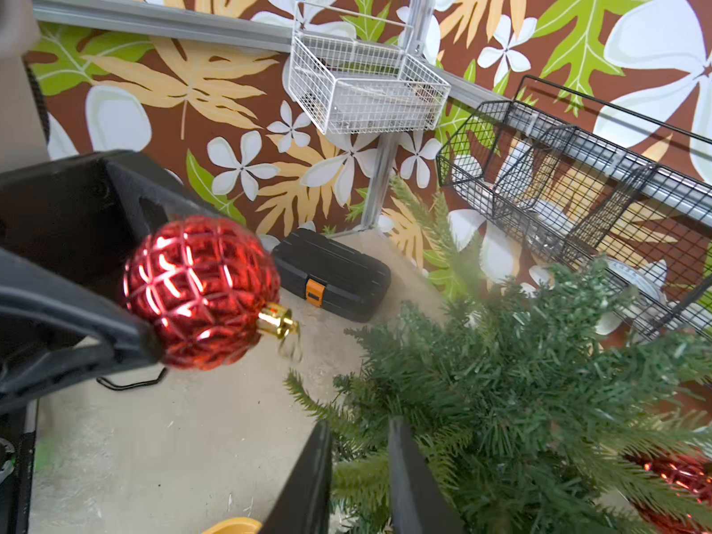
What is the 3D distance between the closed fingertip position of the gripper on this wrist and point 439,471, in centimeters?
11.3

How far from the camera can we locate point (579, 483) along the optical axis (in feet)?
0.557

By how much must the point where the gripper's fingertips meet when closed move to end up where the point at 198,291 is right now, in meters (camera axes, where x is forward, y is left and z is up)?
(0.001, 0.052, 0.043)

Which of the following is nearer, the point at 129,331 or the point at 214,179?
the point at 129,331

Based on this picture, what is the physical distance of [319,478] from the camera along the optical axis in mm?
70

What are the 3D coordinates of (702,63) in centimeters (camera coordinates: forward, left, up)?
(33.5, -39.3, 21.5)

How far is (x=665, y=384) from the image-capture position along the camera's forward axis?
0.447ft

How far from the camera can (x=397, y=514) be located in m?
0.079

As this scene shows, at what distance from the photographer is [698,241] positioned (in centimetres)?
36.9

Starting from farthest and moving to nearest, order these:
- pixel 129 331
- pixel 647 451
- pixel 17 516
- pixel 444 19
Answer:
pixel 444 19, pixel 17 516, pixel 647 451, pixel 129 331

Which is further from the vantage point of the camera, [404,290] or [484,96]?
[404,290]

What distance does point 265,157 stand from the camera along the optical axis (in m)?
0.632

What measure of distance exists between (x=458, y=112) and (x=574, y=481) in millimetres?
601

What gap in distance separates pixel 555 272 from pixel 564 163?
40.8 centimetres

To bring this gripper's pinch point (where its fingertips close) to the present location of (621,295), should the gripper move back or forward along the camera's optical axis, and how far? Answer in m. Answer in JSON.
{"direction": "forward", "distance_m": 0.041}

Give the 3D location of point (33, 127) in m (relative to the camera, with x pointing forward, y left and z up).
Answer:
(0.124, 0.132, 0.053)

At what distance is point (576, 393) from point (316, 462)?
0.155m

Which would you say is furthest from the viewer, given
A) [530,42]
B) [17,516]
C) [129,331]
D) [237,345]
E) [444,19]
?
[444,19]

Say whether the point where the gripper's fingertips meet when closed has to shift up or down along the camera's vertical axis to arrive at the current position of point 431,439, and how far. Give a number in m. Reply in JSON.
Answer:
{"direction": "down", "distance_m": 0.059}

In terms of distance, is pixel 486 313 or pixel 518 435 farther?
pixel 486 313

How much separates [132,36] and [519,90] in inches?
22.49

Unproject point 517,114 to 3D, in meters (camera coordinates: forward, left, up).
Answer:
(0.482, -0.262, 0.231)

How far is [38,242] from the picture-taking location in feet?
0.398

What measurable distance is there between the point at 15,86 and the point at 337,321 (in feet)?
1.750

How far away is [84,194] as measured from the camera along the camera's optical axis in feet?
0.437

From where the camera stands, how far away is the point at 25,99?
4.60 inches

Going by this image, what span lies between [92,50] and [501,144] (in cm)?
63.8
